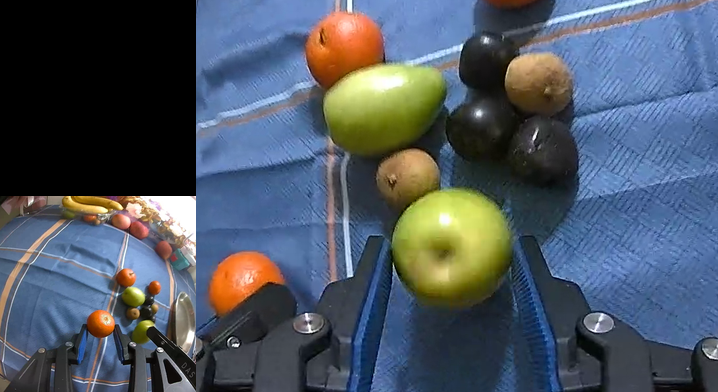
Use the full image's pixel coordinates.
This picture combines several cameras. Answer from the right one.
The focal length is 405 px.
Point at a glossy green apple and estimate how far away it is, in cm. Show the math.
Location: (451, 247)
Endpoints: (448, 188), (457, 308)
Span in pixels = √((457 - 448)² + (308 - 188)²) = 120 px
Actual span ≈ 3.7 cm
Distance from the camera = focal length × actual span / span in pixels = 405 × 3.7 / 120 = 12.5 cm
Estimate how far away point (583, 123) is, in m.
0.15
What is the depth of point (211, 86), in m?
0.27
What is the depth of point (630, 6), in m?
0.15
